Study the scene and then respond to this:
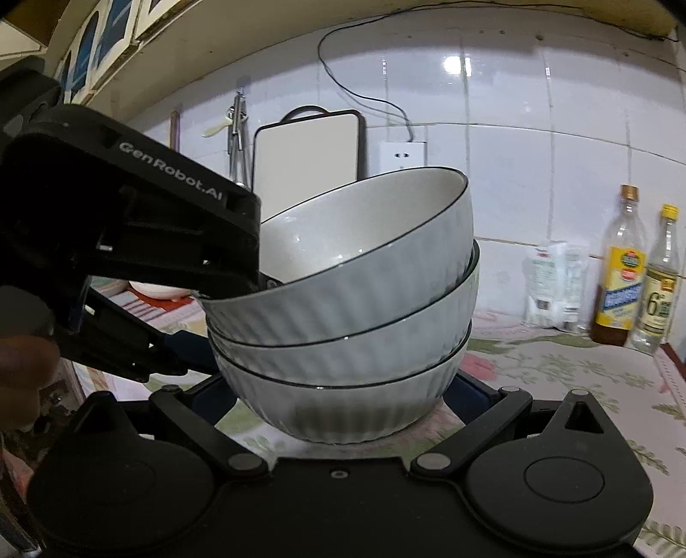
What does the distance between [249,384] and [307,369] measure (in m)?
0.02

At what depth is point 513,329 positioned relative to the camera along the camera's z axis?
460mm

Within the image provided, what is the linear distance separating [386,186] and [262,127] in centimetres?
62.1

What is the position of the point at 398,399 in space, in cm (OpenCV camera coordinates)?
(1.8, 3.1, 9.3)

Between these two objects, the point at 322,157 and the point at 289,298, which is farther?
the point at 322,157

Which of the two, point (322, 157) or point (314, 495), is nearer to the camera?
point (314, 495)

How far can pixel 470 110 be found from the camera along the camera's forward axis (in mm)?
444

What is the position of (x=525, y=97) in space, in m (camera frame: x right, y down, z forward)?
(0.311, -0.332, 0.386)

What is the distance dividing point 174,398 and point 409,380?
2.74 inches

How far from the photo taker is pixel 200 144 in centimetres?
77.2

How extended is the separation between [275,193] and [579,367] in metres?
0.65

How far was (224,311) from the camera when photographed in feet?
0.29

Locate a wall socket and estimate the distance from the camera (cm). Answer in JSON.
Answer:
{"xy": [403, 155], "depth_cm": 52.6}

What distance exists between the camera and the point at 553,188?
41.6 cm

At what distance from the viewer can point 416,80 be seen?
0.47 metres

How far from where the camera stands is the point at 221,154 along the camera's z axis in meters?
0.74

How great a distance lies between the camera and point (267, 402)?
9.5cm

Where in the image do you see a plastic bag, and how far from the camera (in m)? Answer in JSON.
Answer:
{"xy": [553, 287], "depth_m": 0.429}
